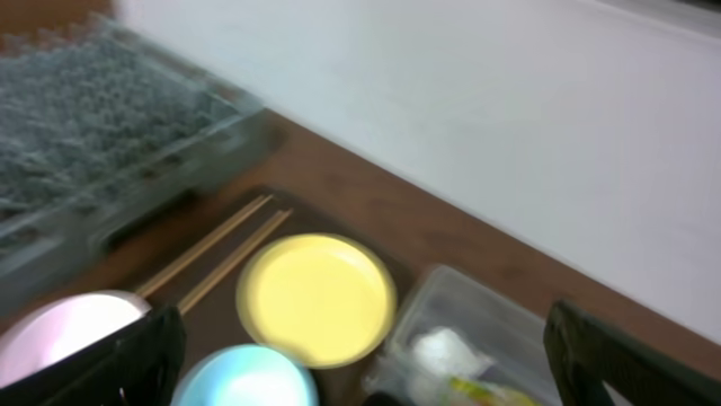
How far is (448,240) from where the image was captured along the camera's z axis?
1.949 ft

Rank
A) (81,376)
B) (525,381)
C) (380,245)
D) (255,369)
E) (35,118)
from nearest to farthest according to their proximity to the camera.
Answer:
(81,376)
(255,369)
(525,381)
(380,245)
(35,118)

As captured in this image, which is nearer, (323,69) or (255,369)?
(255,369)

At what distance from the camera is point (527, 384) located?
0.42 m

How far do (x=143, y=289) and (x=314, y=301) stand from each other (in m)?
0.20

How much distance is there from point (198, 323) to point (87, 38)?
63.9 cm

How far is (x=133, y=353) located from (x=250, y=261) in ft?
1.40

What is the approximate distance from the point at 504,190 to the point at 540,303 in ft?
0.60

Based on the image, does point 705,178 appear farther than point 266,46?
No

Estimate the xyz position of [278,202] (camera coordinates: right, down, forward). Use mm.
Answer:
(-124, 2, 578)

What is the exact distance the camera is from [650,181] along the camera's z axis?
48.2 centimetres

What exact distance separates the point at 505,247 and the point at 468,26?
348 millimetres

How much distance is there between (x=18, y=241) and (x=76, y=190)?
0.501ft

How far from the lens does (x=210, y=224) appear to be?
20.56 inches

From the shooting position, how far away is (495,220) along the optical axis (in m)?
0.64

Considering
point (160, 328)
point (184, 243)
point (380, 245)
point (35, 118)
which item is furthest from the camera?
point (35, 118)

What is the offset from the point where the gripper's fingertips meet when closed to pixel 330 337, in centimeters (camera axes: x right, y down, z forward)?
(-3.1, 12.6, 33.6)

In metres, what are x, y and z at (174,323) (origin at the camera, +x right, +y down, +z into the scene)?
(-0.047, 0.031, 0.093)

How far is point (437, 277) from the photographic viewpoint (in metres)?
0.41

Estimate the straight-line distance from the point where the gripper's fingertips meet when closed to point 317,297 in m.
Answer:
0.39

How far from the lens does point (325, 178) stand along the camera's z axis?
2.137ft

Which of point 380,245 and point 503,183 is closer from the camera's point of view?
point 380,245

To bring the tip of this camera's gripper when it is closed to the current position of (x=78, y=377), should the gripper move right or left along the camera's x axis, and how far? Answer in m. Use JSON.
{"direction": "left", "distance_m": 0.049}

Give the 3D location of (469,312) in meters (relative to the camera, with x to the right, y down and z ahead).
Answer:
(0.132, 0.132, 0.431)

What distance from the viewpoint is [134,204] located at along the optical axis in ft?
1.51

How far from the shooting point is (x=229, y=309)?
437 millimetres

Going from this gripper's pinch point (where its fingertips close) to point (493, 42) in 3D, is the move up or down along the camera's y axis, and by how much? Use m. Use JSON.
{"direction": "up", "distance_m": 0.252}
